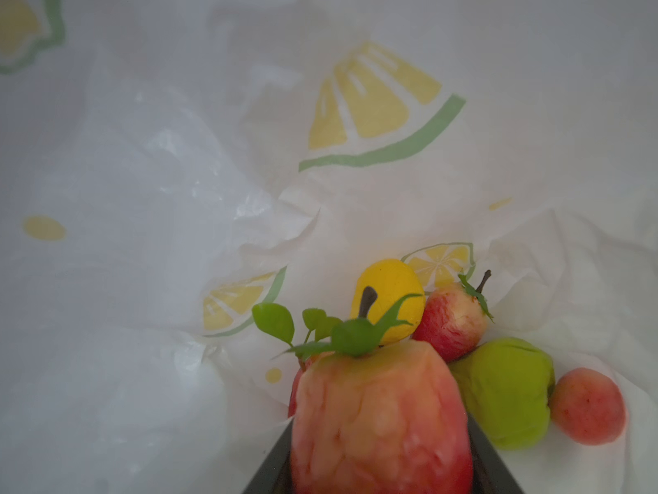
How far back from the lens is pixel x=473, y=328?
approx. 18.3 cm

Is distance camera to pixel x=336, y=410 smaller than 18 cm? Write 1 for yes and 0 for no.
1

In this picture, how far from the camera is pixel x=325, y=403?
approx. 7.7 cm

What's the camera's distance to pixel x=543, y=361?
approx. 16.5 cm

